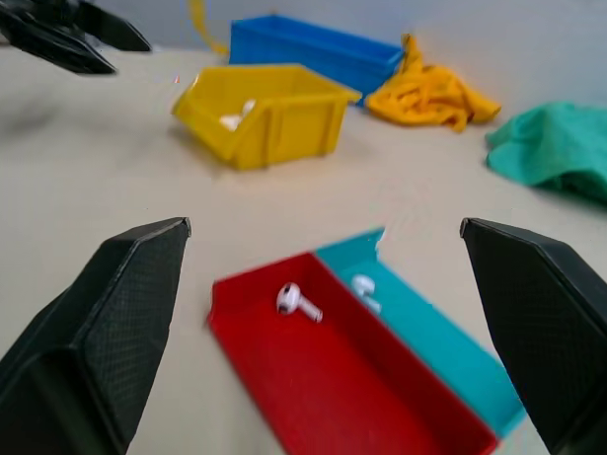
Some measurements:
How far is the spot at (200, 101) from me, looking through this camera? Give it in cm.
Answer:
about 45.6 cm
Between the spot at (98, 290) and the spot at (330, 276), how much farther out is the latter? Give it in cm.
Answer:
about 20.1 cm
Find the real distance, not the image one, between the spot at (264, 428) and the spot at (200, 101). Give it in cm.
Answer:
about 37.4 cm
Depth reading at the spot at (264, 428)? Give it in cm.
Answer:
about 19.9 cm
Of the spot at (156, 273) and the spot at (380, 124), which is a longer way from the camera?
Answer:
the spot at (380, 124)
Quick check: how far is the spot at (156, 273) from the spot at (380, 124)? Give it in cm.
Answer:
about 60.7 cm
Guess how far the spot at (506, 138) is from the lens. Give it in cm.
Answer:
about 60.5 cm
